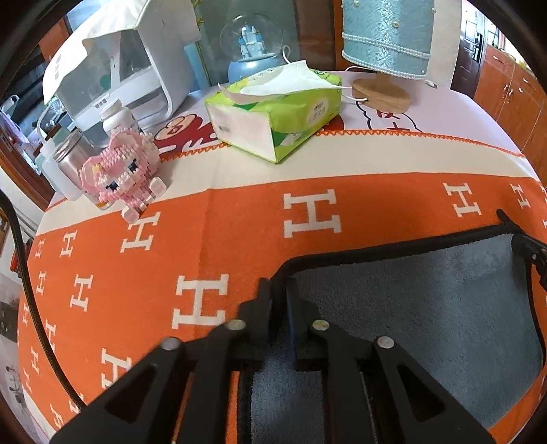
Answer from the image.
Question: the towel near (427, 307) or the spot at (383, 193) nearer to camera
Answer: towel near (427, 307)

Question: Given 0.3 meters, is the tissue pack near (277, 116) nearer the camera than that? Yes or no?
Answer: yes

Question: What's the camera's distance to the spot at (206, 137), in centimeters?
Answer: 25.7

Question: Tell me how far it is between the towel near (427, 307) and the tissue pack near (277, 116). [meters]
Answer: 0.190

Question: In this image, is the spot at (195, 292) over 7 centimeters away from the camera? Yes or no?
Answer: yes

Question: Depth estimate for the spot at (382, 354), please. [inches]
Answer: 2.2

